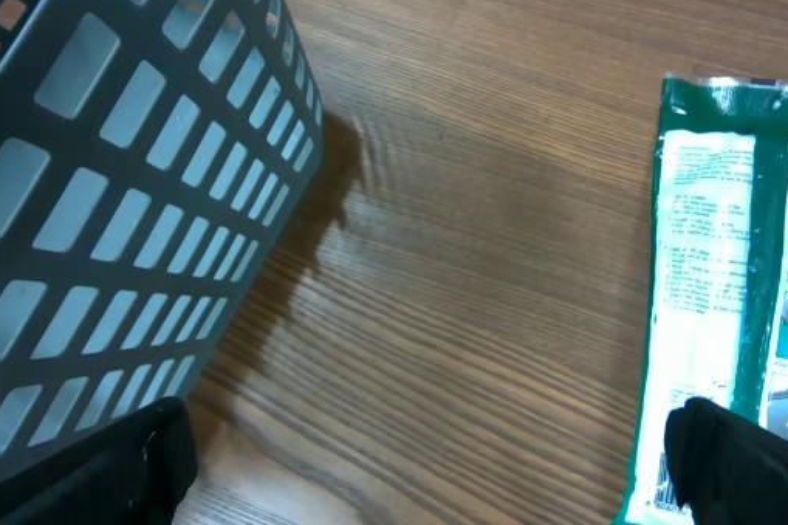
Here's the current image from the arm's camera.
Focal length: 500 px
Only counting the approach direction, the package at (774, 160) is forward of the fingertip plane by 223 mm.
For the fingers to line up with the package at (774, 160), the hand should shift 204 mm to the right.
